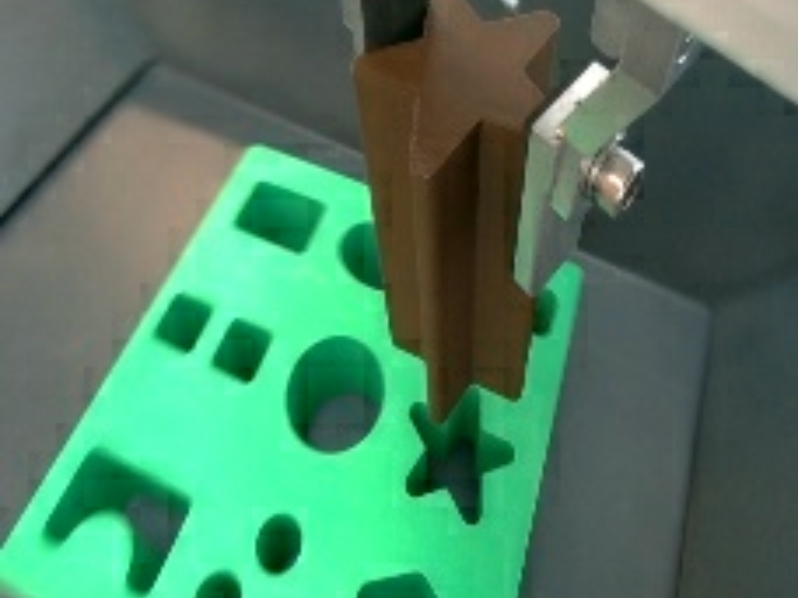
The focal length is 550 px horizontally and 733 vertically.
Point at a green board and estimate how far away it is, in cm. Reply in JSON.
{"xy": [201, 526], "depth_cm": 25.9}
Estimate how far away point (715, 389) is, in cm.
34.2
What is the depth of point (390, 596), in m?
0.266
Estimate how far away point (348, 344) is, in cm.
31.1
